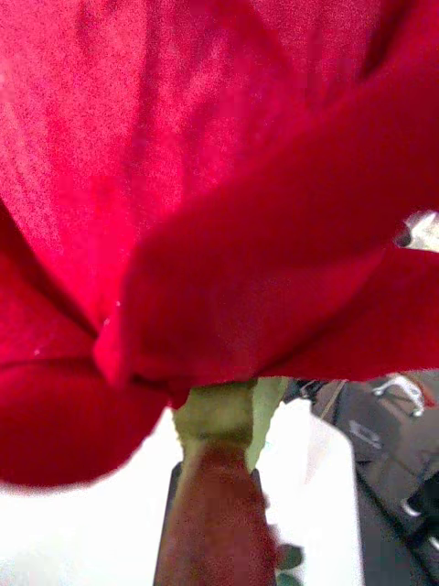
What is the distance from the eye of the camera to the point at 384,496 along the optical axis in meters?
2.011

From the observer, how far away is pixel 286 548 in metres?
0.599

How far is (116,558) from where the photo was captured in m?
0.475

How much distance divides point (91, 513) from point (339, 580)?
1.404 feet

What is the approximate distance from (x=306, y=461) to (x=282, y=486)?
0.226m

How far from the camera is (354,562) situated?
63.6 cm

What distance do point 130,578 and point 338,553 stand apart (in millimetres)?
387

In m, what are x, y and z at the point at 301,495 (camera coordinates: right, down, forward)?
(0.169, 0.410, 0.720)

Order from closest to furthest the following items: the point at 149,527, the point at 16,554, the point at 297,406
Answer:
the point at 16,554
the point at 149,527
the point at 297,406

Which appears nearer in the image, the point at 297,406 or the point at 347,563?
the point at 347,563

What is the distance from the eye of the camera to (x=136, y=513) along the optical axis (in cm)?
54.1

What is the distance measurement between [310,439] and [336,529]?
0.765 ft

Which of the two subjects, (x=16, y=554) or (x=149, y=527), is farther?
(x=149, y=527)

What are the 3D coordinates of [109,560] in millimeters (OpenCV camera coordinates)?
(-143, 353, 468)

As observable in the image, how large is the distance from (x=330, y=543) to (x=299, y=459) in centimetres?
17.7

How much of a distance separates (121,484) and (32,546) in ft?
0.482

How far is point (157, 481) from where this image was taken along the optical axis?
606 millimetres

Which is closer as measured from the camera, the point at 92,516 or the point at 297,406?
the point at 92,516

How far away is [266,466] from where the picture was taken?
2.469 feet

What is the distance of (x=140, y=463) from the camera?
0.618 metres

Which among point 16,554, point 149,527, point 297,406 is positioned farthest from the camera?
point 297,406

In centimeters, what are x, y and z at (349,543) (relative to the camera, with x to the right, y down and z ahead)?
(24.9, 47.2, 66.8)

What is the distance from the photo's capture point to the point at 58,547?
45.7 centimetres
